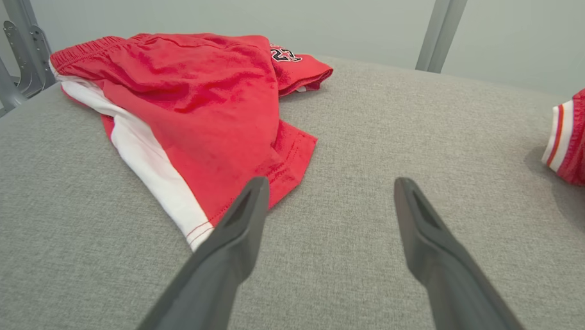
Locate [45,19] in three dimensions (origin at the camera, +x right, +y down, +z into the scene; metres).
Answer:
(-0.638, -0.376, 0.841)

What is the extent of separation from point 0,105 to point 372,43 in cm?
89.2

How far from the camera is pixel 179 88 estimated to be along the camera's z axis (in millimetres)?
300

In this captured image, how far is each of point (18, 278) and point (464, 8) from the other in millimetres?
853

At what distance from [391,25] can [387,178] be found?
1.979 ft

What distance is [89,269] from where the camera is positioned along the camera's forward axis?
185 mm

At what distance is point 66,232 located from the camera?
0.202 metres

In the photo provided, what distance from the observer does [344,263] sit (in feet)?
0.631

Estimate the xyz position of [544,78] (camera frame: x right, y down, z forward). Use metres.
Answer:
(0.646, -0.223, 0.736)

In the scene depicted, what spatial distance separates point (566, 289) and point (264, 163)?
21.7 cm

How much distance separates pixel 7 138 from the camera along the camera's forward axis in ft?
0.897

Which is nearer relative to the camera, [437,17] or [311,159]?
[311,159]

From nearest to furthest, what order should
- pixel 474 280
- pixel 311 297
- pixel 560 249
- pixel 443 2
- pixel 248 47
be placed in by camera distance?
pixel 474 280 → pixel 311 297 → pixel 560 249 → pixel 248 47 → pixel 443 2

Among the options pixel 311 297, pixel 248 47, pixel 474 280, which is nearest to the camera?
pixel 474 280

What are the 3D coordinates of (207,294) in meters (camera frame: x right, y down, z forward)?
(-0.018, 0.028, 0.069)

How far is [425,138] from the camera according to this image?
0.290 meters

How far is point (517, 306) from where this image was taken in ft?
0.571

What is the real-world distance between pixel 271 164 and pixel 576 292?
0.721 feet

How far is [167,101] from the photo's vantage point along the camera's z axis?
303 mm

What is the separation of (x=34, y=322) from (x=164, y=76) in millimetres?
231

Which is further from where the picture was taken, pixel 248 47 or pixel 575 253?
pixel 248 47

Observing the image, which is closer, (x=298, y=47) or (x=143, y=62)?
(x=143, y=62)

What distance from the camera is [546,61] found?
0.710 m
